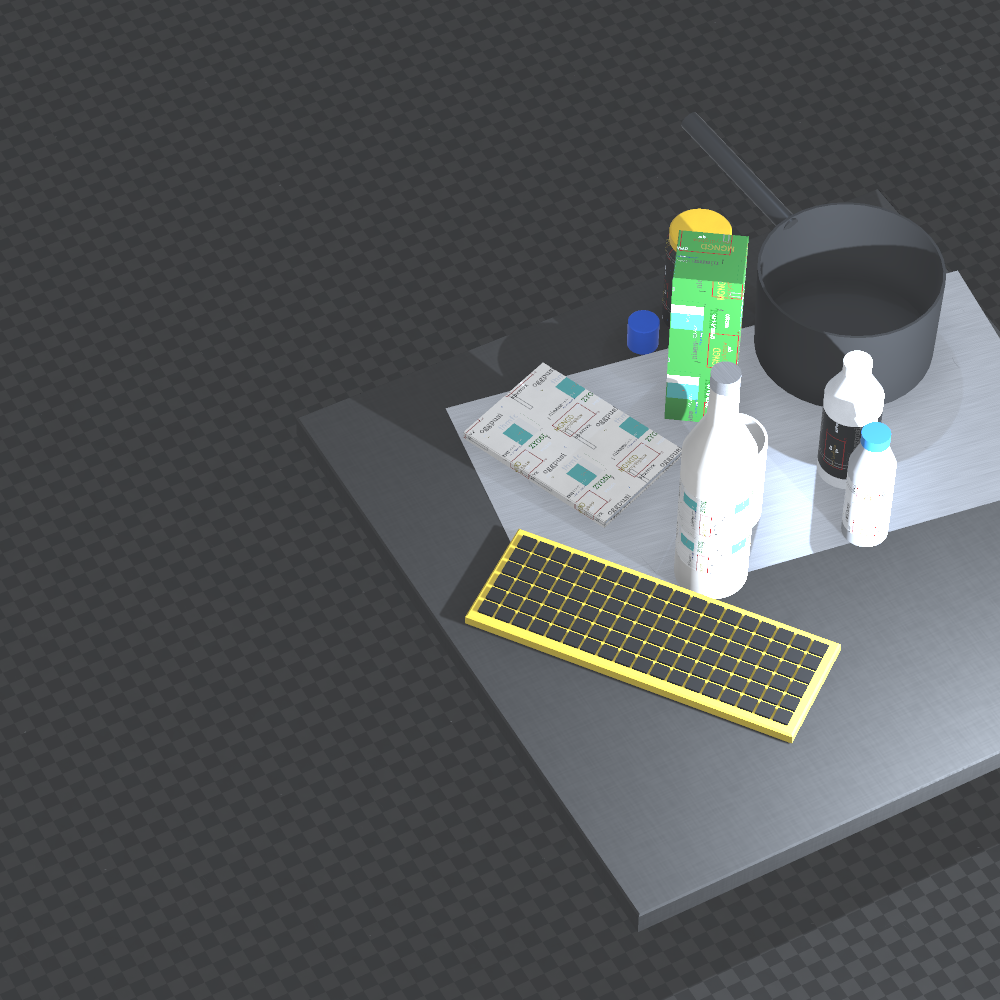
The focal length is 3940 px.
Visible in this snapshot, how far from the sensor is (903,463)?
163.26 inches

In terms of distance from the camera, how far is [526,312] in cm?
546.2

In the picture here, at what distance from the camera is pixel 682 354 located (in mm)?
4105

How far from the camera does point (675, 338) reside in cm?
408.8

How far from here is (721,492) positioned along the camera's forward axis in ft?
12.788

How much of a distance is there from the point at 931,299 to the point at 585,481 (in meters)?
0.441

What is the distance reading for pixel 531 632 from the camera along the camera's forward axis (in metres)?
3.976

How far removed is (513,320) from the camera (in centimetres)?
545.2

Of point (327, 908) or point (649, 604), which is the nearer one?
point (649, 604)

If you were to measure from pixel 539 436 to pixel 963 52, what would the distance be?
1.876 m

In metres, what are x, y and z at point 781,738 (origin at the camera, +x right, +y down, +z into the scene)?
(0.279, 0.236, 3.904)

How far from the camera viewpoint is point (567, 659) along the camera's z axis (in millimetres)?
3966

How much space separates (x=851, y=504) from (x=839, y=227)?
0.375 metres

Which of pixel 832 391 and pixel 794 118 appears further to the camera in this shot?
pixel 794 118

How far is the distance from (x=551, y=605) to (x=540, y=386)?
0.307 meters

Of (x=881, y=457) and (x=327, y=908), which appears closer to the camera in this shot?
(x=881, y=457)

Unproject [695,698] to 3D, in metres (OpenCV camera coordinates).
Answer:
(0.195, 0.198, 3.923)
